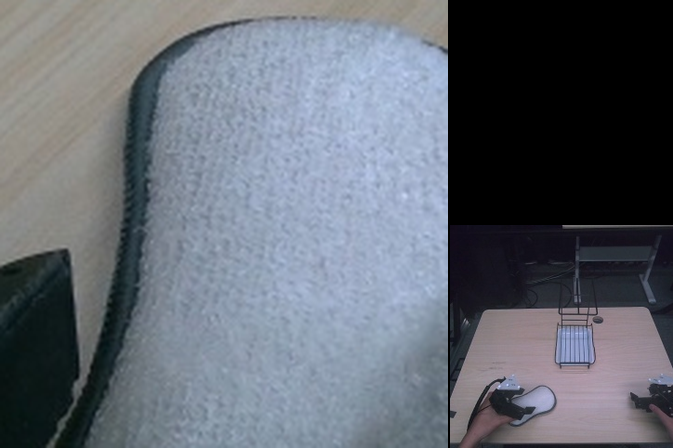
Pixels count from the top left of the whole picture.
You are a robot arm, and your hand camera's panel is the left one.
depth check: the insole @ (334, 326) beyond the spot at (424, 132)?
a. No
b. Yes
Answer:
a
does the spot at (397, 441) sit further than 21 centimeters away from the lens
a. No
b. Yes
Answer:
a
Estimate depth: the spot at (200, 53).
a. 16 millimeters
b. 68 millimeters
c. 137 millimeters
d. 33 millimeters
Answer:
c
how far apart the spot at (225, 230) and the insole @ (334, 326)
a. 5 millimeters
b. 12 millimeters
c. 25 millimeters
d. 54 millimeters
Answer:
c
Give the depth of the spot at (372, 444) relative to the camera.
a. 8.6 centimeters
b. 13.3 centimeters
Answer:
a
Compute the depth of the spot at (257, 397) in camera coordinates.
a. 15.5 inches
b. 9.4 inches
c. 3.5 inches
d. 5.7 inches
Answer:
c
